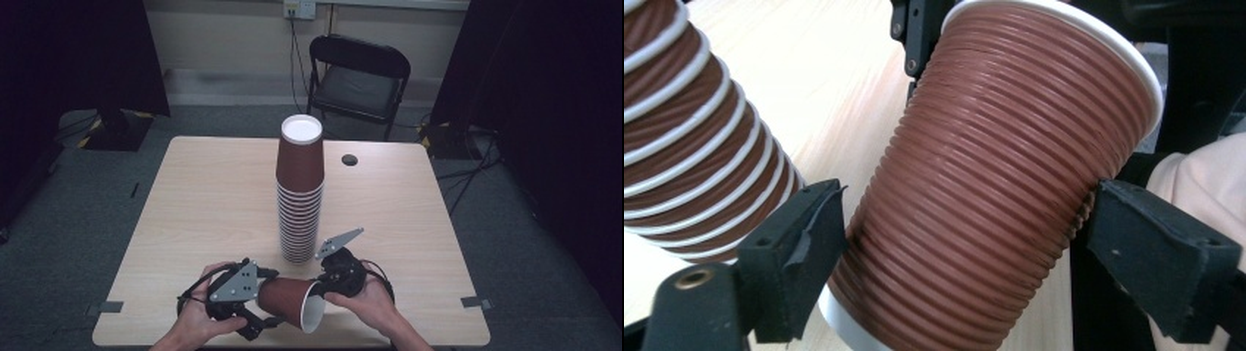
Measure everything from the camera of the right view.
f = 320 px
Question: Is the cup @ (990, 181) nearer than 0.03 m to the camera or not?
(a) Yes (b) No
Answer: b

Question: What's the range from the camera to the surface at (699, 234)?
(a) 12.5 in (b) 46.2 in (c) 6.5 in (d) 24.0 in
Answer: c

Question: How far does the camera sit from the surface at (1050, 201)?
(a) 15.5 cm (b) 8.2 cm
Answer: b

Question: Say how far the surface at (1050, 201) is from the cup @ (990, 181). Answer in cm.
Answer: 1.7 cm.

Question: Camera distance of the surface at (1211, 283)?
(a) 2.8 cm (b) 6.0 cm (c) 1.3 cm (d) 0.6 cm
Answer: b

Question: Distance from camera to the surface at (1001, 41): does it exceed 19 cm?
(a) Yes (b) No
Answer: b

